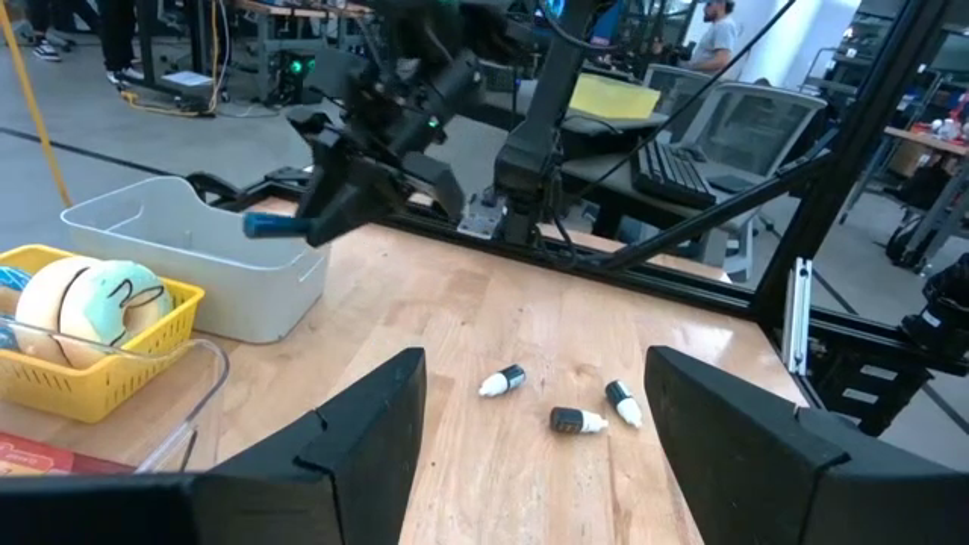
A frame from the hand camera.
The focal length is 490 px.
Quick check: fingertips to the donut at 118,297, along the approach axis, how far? Estimated 0.209 meters.
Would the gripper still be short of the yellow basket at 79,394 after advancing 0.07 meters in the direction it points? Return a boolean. True
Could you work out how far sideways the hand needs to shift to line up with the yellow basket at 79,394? Best guess: 0.273 meters to the left.
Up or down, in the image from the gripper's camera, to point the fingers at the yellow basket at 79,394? The gripper should go down.
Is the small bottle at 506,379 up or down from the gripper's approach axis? Move the gripper down.
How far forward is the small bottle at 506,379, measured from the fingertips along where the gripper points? About 0.290 meters, forward only.
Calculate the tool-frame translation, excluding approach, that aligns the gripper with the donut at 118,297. Move 0.263 meters to the left and 0.070 meters down.
